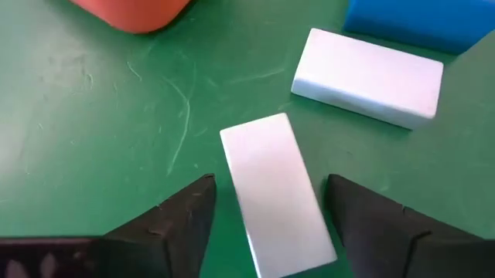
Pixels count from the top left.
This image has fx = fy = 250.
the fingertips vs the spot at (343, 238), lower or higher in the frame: Higher.
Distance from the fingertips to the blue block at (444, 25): 0.10 metres.
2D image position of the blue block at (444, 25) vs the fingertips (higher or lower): Higher.
